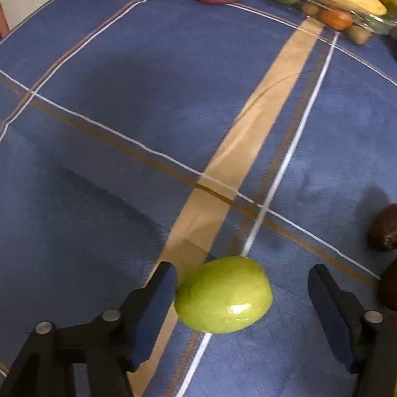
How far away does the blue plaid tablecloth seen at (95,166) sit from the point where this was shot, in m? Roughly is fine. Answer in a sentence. The blue plaid tablecloth seen at (95,166) sits 0.16 m from the camera.
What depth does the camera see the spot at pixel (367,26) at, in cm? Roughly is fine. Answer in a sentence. Relative to the camera, the spot at pixel (367,26) sits at a depth of 20 cm.
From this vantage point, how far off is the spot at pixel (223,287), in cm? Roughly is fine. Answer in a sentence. Relative to the camera, the spot at pixel (223,287) sits at a depth of 11 cm.
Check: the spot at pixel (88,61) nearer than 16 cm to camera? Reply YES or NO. NO
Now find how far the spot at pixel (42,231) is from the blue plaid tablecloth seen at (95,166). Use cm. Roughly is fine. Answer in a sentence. The blue plaid tablecloth seen at (95,166) and the spot at pixel (42,231) sit about 6 cm from each other.
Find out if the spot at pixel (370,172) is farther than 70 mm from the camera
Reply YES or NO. YES
